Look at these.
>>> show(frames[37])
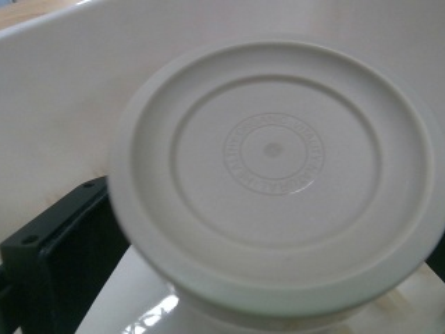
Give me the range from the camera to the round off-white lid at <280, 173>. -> Approx. 7.2 cm
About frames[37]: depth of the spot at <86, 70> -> Approx. 12.1 cm
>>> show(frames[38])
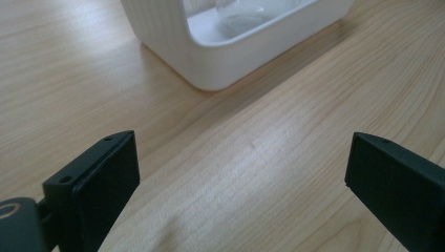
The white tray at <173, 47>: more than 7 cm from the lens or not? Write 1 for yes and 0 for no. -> 1
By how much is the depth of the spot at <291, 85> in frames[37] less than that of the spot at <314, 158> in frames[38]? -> 6.9 cm
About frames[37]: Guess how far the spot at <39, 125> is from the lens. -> Approx. 12.6 cm
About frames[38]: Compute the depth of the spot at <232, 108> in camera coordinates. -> Approx. 18.1 cm
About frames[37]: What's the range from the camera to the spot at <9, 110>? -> Approx. 11.6 cm
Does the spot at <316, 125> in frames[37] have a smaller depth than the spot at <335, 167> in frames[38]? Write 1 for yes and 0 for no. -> 1
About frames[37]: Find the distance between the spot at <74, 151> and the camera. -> Approx. 14.2 cm
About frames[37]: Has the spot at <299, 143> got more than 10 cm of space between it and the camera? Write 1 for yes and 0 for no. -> 0
